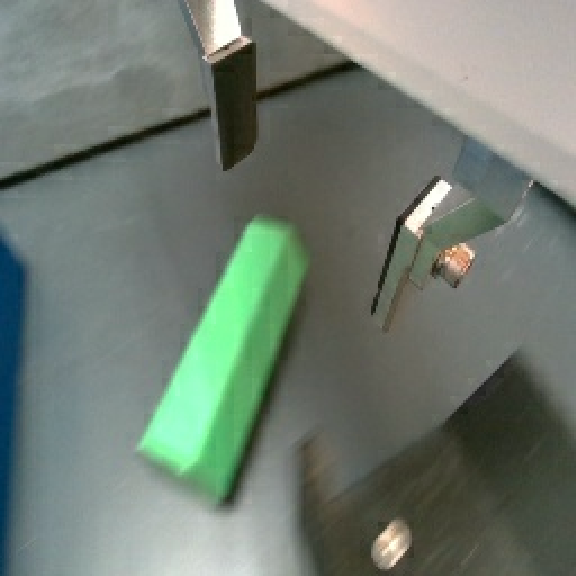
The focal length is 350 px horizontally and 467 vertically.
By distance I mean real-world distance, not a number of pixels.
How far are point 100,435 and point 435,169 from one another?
253mm

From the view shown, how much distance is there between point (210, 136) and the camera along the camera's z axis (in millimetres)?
291

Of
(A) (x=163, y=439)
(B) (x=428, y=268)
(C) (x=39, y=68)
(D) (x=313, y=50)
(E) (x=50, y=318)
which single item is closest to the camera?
(B) (x=428, y=268)

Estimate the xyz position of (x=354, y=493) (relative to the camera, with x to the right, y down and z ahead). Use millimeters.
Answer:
(31, 65, 150)

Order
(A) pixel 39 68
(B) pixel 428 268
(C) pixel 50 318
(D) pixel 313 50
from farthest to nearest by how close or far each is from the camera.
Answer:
(D) pixel 313 50
(A) pixel 39 68
(C) pixel 50 318
(B) pixel 428 268

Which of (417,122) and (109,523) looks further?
(417,122)

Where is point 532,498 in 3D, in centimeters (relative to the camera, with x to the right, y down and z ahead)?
(9.8, 6.1, 13.6)

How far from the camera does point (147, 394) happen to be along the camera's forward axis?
18.3cm

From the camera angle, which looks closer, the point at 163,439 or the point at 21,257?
the point at 163,439

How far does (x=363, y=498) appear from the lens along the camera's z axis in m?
0.149

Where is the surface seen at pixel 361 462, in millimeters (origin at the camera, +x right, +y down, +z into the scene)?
(37, 60, 163)

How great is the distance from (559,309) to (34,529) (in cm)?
28.0

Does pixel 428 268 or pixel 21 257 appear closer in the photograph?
pixel 428 268

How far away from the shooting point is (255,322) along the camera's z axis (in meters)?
0.160

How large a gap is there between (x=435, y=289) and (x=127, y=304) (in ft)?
0.605

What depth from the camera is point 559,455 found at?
131mm

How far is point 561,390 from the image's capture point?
17.6 cm

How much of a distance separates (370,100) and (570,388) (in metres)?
0.220

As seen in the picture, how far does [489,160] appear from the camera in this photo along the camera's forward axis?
0.277 feet

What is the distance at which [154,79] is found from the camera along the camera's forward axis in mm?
284

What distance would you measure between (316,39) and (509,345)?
24.8 centimetres

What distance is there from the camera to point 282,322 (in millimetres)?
178

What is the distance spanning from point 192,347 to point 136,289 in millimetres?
83
